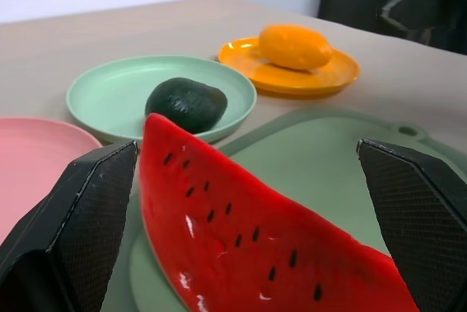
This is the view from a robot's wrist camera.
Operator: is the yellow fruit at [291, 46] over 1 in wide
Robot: Yes
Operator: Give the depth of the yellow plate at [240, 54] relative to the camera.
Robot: 48.2 cm
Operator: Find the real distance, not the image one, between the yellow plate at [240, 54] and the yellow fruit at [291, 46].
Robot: 8.6 cm
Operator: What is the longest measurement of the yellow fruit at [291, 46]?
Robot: 9.5 cm
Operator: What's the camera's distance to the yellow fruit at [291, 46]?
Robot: 42.2 cm
